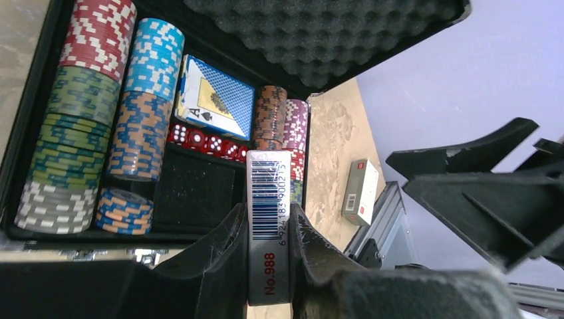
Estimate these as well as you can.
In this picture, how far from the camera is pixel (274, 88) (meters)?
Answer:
0.344 m.
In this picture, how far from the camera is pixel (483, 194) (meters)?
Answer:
0.183 m.
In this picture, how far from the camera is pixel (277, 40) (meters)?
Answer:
0.317 m.
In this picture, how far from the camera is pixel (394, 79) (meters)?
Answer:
0.596 m.
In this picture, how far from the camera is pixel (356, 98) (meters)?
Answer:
0.609 m.
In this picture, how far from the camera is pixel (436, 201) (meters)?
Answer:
0.190 m.
